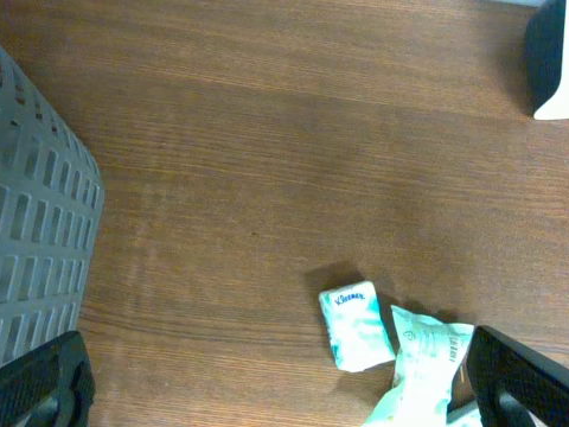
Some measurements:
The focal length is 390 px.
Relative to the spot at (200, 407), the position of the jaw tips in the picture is higher.
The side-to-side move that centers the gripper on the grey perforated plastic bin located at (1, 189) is 16 centimeters to the left.
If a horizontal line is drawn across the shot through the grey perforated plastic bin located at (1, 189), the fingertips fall below it.
